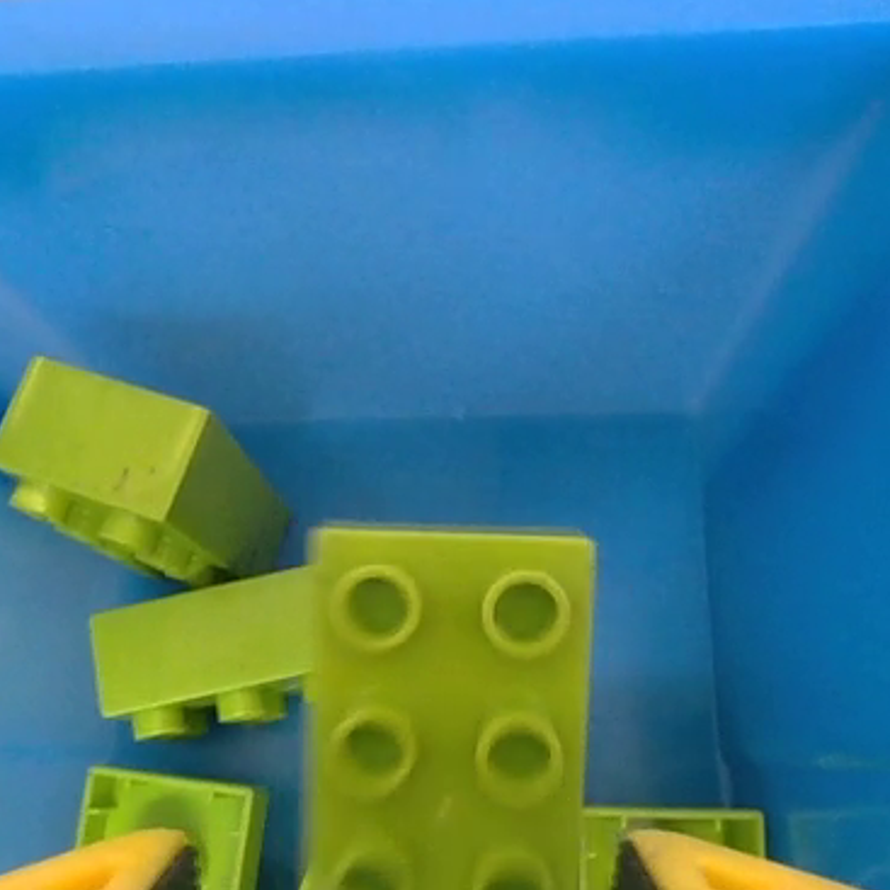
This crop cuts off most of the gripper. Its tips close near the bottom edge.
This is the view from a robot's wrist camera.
Need to align with the lime green brick at (445,721): what's my horizontal and vertical correction? (Unit: inches)
right: 0.1 in / up: 0.5 in
How much more forward travel do the fingers need to be level with the lime green brick at (445,721)? (Unit: inches)
0.3 in
Across and up/down, how far is the blue bin at (347,187) from where the TCP is pointing?
A. left: 0.3 in / down: 2.2 in B. left: 0.3 in / up: 2.2 in
B. left: 0.3 in / up: 2.2 in
